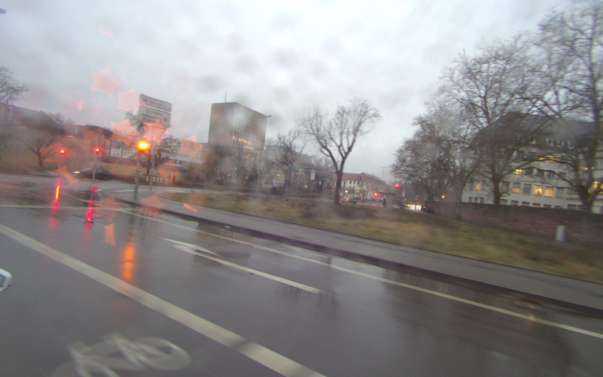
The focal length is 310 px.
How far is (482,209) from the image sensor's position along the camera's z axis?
34.7 meters

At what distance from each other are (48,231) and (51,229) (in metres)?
0.32

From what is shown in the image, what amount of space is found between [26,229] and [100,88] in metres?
10.7

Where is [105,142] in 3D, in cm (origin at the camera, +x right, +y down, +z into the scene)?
(-986, -263, 1547)

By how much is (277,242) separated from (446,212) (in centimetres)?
4249

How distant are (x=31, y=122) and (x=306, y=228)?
4852 cm

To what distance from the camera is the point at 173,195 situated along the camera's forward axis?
1972 centimetres

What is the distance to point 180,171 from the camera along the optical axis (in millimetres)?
17333

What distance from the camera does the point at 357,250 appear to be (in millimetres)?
9228

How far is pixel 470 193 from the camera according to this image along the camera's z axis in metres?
69.1

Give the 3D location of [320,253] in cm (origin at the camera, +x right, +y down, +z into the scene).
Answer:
(50, 155, 895)

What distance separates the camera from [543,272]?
29.2 feet

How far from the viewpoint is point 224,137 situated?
699 inches

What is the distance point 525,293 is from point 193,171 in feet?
51.9

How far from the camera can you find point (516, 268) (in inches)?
356

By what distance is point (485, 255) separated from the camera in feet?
34.9

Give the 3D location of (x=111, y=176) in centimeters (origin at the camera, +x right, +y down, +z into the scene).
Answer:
(-964, -101, 1564)

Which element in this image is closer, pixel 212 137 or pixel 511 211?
pixel 212 137

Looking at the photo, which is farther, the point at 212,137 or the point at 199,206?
the point at 212,137

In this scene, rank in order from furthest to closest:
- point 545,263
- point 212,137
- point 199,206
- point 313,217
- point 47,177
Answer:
point 47,177 > point 212,137 > point 199,206 > point 313,217 > point 545,263

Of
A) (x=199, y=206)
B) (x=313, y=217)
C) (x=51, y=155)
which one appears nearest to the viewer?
(x=313, y=217)

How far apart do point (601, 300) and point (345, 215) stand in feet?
35.6

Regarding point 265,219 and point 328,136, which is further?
point 328,136
